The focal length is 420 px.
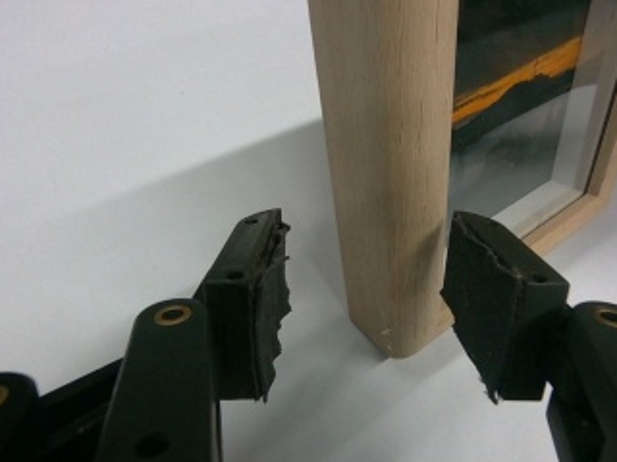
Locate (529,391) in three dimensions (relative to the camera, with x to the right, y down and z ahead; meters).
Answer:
(0.042, 0.030, 0.077)

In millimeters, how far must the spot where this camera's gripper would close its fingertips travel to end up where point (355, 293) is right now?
21

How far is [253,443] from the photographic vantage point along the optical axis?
0.417ft

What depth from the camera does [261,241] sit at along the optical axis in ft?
0.29

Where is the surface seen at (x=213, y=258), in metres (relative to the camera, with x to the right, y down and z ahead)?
(-0.036, 0.011, 0.162)

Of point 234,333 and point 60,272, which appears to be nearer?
point 234,333

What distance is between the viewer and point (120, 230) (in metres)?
0.17

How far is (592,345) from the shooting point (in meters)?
0.06

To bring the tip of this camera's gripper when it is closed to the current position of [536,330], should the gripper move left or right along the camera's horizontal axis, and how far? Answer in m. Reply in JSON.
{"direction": "right", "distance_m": 0.026}

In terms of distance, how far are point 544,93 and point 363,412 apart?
0.12 metres

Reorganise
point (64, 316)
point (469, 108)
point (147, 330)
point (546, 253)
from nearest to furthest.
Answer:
point (147, 330) → point (469, 108) → point (64, 316) → point (546, 253)

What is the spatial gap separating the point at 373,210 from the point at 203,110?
0.464 feet

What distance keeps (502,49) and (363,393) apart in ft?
0.37

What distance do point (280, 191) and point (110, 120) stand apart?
0.09 meters

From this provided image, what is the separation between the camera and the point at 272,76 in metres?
0.23

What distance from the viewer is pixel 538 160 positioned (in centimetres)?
15.8

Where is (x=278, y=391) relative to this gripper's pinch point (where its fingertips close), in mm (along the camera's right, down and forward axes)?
(-25, 45, 23)

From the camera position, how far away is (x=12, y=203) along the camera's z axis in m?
0.17

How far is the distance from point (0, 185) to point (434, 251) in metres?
0.17

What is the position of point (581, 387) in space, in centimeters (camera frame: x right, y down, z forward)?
(4.4, 2.5, 6.5)

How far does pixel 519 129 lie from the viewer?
140 mm

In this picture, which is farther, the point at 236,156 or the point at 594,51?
the point at 236,156

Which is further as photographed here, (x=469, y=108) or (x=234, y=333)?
(x=469, y=108)

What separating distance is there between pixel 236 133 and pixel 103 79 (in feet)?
0.25

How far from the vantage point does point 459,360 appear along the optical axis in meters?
0.14

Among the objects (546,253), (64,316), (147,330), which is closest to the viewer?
(147,330)

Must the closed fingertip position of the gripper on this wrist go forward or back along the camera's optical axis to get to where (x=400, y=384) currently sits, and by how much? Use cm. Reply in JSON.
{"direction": "forward", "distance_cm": 2.7}
